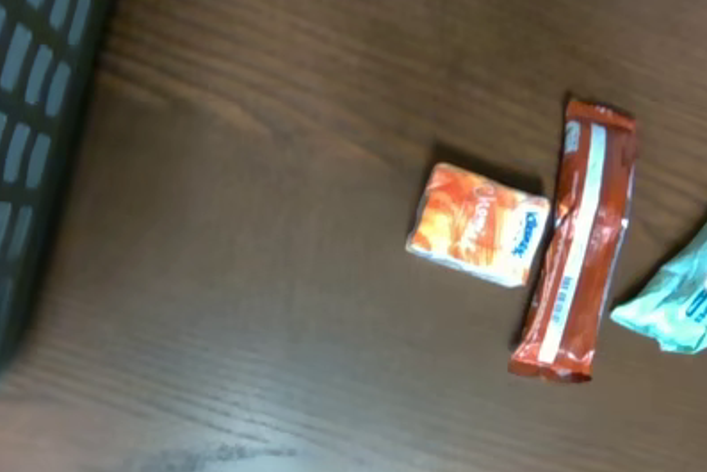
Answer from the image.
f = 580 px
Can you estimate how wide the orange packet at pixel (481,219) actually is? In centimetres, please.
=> 7.3
